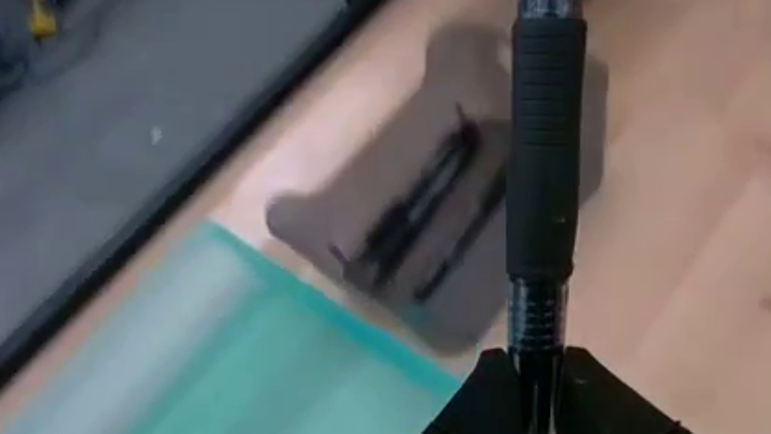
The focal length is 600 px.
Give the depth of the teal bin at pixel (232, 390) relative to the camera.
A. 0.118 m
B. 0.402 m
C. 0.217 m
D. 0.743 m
B
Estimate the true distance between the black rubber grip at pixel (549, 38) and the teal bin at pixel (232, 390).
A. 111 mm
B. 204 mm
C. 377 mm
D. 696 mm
C
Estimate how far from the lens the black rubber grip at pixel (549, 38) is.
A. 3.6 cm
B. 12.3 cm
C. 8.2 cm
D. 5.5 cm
C
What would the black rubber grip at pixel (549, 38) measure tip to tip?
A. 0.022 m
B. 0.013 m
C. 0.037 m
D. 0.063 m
C
